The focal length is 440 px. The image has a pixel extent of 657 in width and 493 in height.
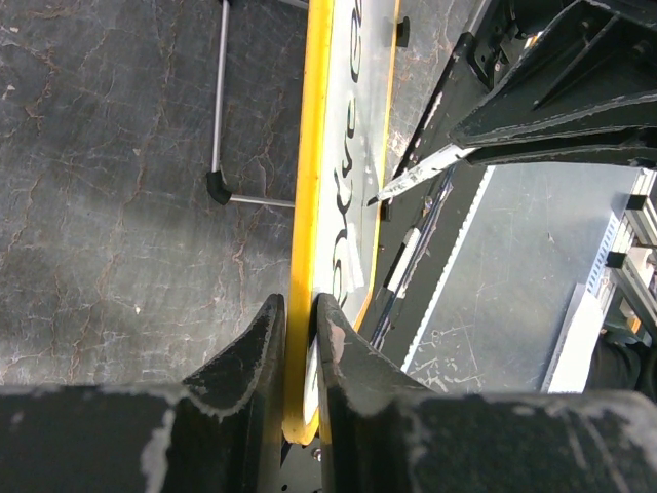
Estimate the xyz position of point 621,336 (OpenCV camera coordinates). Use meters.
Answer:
(0.670, 0.206, 1.045)

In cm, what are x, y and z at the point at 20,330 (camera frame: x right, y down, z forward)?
(-18.5, 5.0, 25.5)

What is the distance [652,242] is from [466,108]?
59.3cm

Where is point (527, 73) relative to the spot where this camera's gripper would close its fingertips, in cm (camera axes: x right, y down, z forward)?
(10.4, -10.1, 6.7)

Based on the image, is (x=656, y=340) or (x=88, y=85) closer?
(x=88, y=85)

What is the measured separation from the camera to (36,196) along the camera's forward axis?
25.1cm

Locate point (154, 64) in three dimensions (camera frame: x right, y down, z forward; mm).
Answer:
(-113, -119, 282)

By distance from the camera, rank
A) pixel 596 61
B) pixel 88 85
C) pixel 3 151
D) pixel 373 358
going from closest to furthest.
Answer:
pixel 373 358 → pixel 596 61 → pixel 3 151 → pixel 88 85

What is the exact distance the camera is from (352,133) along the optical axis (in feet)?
0.568

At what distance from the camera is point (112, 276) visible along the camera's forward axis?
0.284 meters

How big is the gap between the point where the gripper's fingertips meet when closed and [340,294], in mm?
33

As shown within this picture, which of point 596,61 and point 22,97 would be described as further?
point 22,97

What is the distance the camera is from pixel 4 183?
9.47 inches

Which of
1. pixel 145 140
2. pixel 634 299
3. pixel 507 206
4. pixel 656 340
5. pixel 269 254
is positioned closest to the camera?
pixel 145 140

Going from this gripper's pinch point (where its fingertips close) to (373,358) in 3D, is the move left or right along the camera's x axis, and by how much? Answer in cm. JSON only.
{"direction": "right", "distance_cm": 1.9}

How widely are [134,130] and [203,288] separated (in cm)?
11.9

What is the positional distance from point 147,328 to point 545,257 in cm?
54.6

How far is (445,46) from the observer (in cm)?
45.3

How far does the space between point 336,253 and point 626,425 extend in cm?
12.8

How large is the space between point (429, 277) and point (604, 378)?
2.346 ft

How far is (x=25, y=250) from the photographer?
25.1 cm

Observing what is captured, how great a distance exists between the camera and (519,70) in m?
0.215

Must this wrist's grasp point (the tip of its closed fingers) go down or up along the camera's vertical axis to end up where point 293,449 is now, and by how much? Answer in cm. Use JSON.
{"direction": "down", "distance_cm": 16.2}

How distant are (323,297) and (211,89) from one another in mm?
227

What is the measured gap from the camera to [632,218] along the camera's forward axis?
79.9cm

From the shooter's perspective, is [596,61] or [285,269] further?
[285,269]

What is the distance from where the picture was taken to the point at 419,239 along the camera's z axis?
466mm
